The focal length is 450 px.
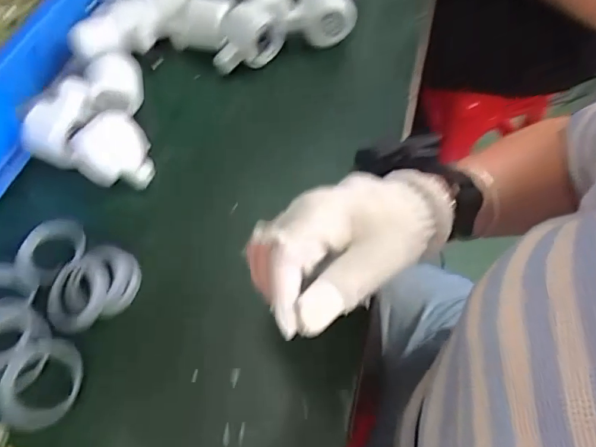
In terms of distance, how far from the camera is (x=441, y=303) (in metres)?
0.541

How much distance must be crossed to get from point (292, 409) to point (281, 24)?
1.426 ft

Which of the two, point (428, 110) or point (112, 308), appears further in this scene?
point (428, 110)

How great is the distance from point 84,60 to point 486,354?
0.549m

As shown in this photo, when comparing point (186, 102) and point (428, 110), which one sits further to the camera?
point (428, 110)

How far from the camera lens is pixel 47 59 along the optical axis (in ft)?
1.746

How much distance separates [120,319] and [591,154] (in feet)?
1.280

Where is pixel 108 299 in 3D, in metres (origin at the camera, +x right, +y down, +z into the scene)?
(-0.168, 0.067, 0.386)

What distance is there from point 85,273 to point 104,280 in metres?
0.020

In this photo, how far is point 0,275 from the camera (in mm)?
403

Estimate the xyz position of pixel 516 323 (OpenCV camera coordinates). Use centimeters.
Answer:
(11.6, 5.3, 24.6)

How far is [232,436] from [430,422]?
0.151 m

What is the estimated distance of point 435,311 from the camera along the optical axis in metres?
0.535

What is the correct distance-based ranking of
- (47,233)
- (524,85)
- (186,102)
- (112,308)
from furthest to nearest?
(524,85) > (186,102) > (47,233) > (112,308)

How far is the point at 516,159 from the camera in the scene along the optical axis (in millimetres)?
365

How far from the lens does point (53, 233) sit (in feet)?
1.396

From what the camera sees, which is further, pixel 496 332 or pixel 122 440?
pixel 122 440

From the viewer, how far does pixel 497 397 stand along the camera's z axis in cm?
23.5

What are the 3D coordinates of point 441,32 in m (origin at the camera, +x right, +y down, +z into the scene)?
(0.263, -0.352, 0.848)

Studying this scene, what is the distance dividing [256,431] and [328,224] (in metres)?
0.183

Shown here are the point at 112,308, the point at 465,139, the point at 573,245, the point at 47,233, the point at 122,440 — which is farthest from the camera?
the point at 465,139

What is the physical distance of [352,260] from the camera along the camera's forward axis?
0.897ft

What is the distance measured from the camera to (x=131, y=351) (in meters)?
0.379
